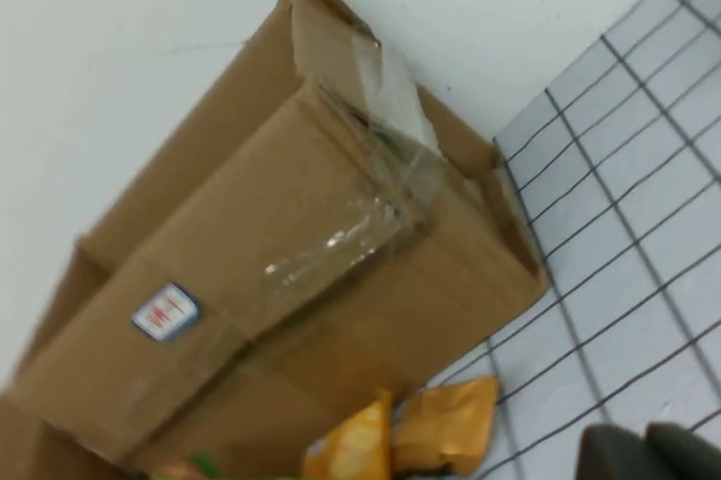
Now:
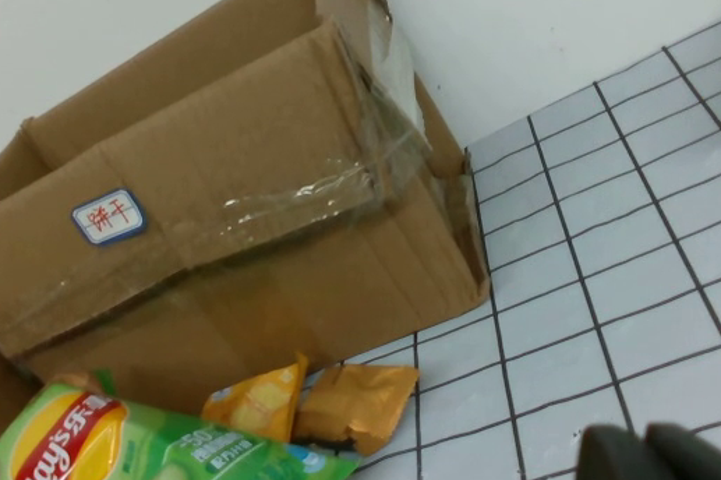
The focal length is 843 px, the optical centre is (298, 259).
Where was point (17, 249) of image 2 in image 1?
[91, 364]
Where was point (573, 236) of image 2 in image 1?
[618, 200]
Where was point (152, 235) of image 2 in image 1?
[209, 318]
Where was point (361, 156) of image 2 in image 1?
[379, 191]
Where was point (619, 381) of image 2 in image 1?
[696, 339]
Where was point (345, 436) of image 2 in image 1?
[441, 461]
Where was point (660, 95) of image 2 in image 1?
[667, 31]
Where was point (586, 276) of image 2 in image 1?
[640, 238]
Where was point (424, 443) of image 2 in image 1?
[520, 449]
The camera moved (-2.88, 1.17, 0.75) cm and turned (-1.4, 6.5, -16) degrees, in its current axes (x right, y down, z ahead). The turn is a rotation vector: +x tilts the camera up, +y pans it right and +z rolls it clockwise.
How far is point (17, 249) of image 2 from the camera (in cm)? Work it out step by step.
In image 1: (91, 364)
Lens distortion: small
Corrected for the turn = (91, 364) rotated by (1.4, -6.5, 16) degrees = (-31, 270)
Disparity in x = -31 - 17 = -48 px
Pixels from centre = -31 - 298 = -329 px
Depth = (focal length × move right - pixels from centre × move ahead) / disparity = (843 × (-2.88) - (-329) × 0.75) / (-48) = (-2427.84 - (-246.75)) / (-48) = -2181.09 / (-48) = 45.4 cm
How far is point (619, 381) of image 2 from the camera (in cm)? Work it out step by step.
In image 1: (696, 339)
Lens distortion: small
Corrected for the turn = (696, 339) rotated by (1.4, -6.5, 16) degrees = (552, 404)
Disparity in x = 552 - 619 = -67 px
Pixels from centre = 552 - 298 = 254 px
Depth = (focal length × move right - pixels from centre × move ahead) / disparity = (843 × (-2.88) - 254 × 0.75) / (-67) = (-2427.84 - 190.5) / (-67) = -2618.34 / (-67) = 39.1 cm
